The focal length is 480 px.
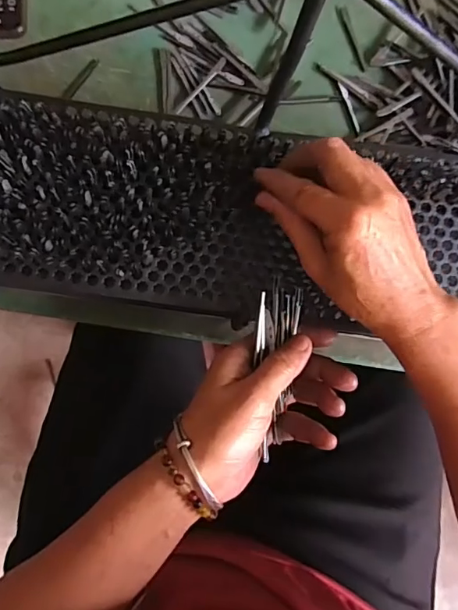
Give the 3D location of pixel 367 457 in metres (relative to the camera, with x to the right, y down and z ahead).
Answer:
(0.127, 0.141, 0.462)

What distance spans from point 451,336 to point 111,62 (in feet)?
1.186

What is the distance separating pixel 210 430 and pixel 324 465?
21.8cm

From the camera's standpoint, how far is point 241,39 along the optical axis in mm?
438

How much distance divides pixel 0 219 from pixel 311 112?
0.947 feet

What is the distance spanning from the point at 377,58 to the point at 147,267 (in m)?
0.299

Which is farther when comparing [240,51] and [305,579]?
[240,51]

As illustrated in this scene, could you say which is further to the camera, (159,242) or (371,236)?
(159,242)

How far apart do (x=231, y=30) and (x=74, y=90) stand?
0.155 meters

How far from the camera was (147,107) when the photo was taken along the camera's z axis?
16.50 inches

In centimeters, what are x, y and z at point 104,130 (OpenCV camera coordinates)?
(-8.8, -12.3, 33.0)

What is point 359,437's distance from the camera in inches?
18.34

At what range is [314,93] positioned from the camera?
0.437m

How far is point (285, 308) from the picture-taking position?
32.8 cm

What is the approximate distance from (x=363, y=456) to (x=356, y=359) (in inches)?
4.05

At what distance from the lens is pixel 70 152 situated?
328 millimetres

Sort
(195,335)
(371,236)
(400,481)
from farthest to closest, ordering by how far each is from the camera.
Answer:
1. (400,481)
2. (195,335)
3. (371,236)

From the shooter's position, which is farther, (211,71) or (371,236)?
(211,71)

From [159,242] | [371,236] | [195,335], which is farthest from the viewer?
[195,335]

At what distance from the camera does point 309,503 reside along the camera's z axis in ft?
1.452

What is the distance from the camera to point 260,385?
28.9cm

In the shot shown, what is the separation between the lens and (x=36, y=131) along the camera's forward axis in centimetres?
32.5

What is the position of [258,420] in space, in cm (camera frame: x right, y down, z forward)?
(1.7, 6.7, 28.5)
